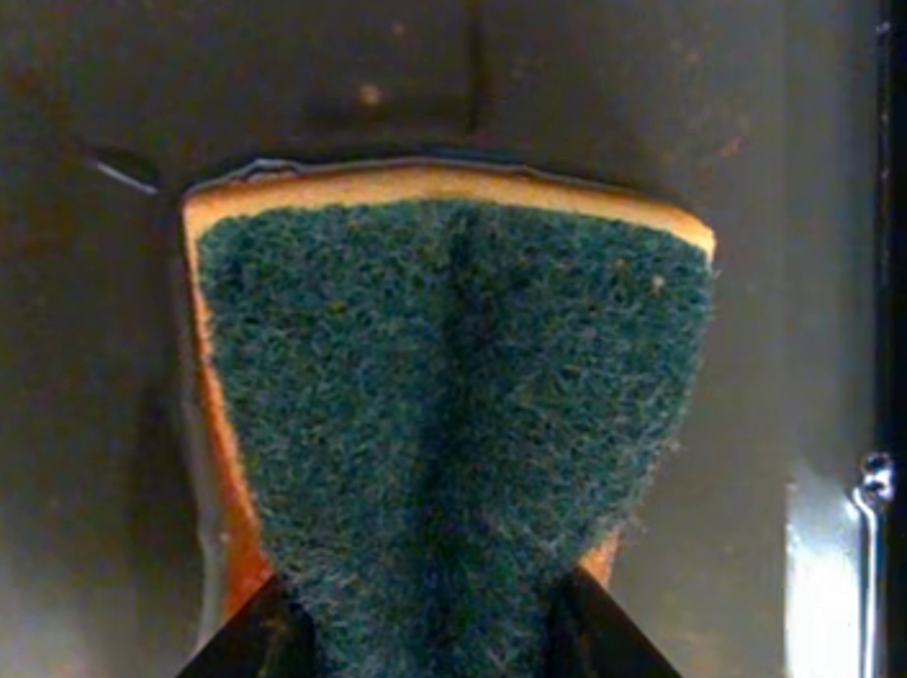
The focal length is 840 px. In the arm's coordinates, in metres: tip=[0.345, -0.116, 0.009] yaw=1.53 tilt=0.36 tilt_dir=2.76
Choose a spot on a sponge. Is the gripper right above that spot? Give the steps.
Sponge: pixel (450, 414)
Spot straight below the gripper: (423, 607)
Offset right in the image ≈ 0.002 m
Offset up in the image ≈ 0.024 m
Image right, in the arm's axes = (cos(yaw), sin(yaw)) = (cos(1.53), sin(1.53)) = (0.041, 0.999)
Image up, in the arm's axes = (-sin(yaw), cos(yaw)) = (-0.999, 0.041)
Move = offset right * image right + offset up * image up = 0.002 * (0.041, 0.999) + 0.024 * (-0.999, 0.041) = (-0.024, 0.003) m
Goal = tip + move = (0.345, -0.116) + (-0.024, 0.003) = (0.321, -0.113) m
Length of the move = sqrt((-0.024)^2 + 0.003^2) = 0.024 m
Lined up (within 0.02 m)? 0.024 >= 0.02, so no
